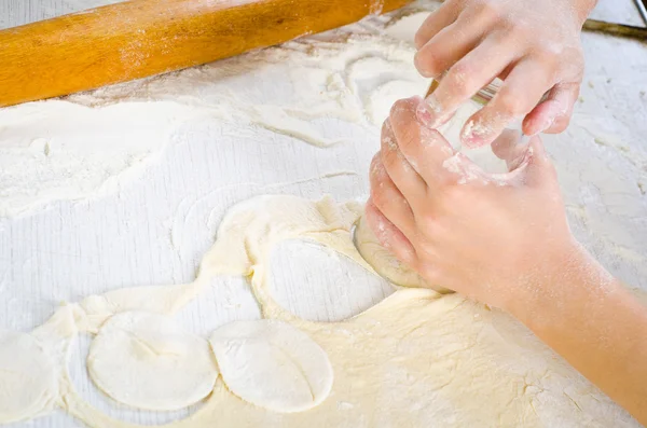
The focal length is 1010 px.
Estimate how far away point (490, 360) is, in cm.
65.6
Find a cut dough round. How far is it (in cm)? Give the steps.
Pixel: (151, 362)
Edges: (91, 346), (215, 380)
Apparent size = √((215 − 91)² + (380 − 346)²) = 129 px
True size ≈ 7.8 cm
Distance = focal length × true size / apparent size = 1010 × 7.8 / 129 = 61.1 cm
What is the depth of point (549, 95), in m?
0.662
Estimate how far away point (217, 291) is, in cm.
67.2
